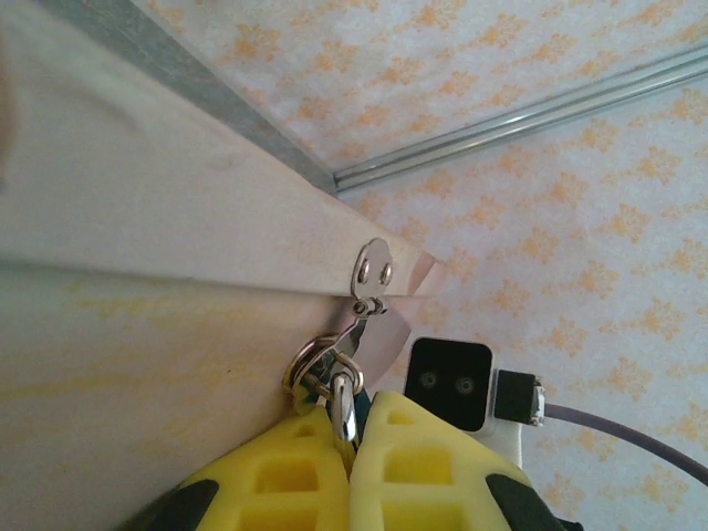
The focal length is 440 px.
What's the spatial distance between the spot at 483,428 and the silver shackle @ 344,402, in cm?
14.4 centimetres

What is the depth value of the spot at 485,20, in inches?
19.3 inches

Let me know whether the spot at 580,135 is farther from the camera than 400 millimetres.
yes

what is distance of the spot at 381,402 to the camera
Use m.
0.087 metres

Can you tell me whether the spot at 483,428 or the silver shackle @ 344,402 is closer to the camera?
the silver shackle @ 344,402

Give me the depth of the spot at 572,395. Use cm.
62.1 centimetres

